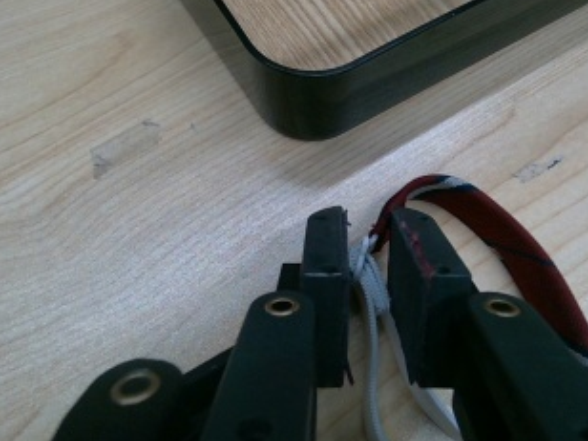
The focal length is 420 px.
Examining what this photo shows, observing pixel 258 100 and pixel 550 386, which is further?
pixel 258 100

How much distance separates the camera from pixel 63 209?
12.1cm

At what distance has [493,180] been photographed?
0.121 m

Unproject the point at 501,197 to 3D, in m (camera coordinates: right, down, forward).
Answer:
(0.062, -0.007, 0.119)

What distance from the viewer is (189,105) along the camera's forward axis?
0.436ft

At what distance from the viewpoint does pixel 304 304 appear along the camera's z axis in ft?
0.230

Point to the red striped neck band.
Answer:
(503, 241)

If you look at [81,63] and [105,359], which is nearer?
[105,359]

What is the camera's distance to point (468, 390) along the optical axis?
0.066 m

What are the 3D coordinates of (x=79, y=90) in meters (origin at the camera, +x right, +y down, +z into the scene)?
(-0.067, -0.041, 0.136)

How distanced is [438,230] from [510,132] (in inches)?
2.55

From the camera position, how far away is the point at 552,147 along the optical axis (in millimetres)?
124

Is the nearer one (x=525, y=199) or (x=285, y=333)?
(x=285, y=333)

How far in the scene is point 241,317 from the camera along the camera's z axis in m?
0.109

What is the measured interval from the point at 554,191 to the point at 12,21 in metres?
0.185

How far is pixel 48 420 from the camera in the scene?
0.101 meters

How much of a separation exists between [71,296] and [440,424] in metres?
0.098

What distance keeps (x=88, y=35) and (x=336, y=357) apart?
135 millimetres
